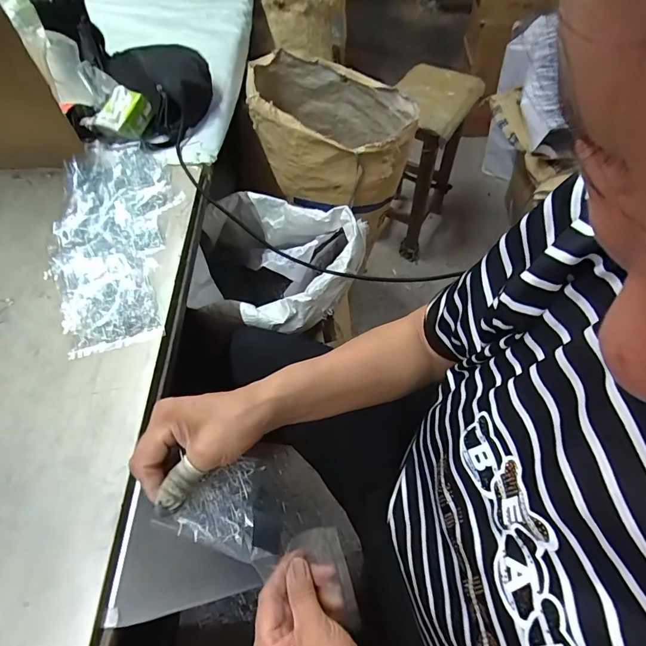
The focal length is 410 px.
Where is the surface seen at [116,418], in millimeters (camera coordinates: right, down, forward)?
(-198, 92, 396)

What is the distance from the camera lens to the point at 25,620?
0.31m

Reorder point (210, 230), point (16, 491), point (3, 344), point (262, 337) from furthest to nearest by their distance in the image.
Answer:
point (210, 230) → point (262, 337) → point (3, 344) → point (16, 491)

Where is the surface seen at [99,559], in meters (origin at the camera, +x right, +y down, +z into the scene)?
(-0.179, 0.189, 0.331)

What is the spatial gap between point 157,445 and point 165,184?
1.389 ft

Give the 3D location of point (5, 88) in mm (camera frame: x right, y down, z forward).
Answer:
(-392, -289, 510)

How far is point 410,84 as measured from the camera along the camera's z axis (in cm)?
134.0

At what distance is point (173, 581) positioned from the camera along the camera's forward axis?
14.01 inches

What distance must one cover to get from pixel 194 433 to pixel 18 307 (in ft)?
1.04

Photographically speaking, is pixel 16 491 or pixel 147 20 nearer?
pixel 16 491

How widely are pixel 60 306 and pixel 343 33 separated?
2147 mm

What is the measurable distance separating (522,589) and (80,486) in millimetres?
350

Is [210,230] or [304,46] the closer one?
[210,230]

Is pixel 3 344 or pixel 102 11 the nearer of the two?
pixel 3 344

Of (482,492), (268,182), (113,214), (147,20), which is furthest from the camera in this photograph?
(147,20)

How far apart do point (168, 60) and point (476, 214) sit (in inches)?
58.69

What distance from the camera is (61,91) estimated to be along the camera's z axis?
0.72m

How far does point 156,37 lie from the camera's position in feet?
3.19

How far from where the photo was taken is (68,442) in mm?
383

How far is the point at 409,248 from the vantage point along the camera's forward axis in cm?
161.5

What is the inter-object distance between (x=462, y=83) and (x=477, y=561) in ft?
4.63

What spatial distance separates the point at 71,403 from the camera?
40.4 centimetres

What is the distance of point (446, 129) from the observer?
1.20 m
